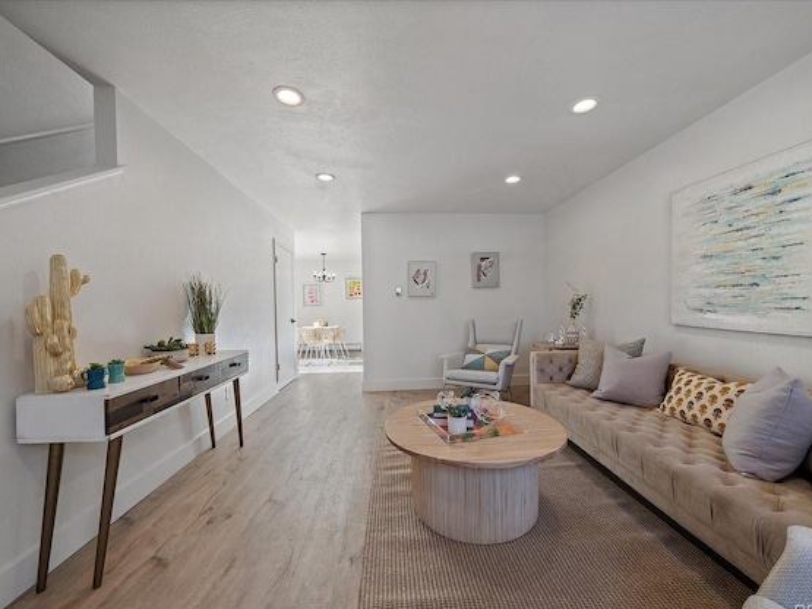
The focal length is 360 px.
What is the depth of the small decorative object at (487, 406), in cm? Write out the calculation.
Endpoints: (481, 390), (492, 423)
Physical size ≈ 22.7 cm
Apparent size = √((492 - 481)² + (423 - 390)²) = 35 px
Distance from the camera = focal length × physical size / apparent size = 360 × 22.7 / 35 = 233.5 cm
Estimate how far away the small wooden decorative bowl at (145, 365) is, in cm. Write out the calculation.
Endpoints: (125, 368), (161, 363)
Physical size ≈ 20.2 cm
Apparent size = √((161 - 125)² + (368 - 363)²) = 36 px
Distance from the camera = focal length × physical size / apparent size = 360 × 20.2 / 36 = 202.0 cm
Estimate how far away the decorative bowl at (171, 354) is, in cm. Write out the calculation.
Endpoints: (145, 354), (189, 355)
Physical size ≈ 30.0 cm
Apparent size = √((189 - 145)² + (355 - 354)²) = 44 px
Distance from the camera = focal length × physical size / apparent size = 360 × 30.0 / 44 = 245.5 cm
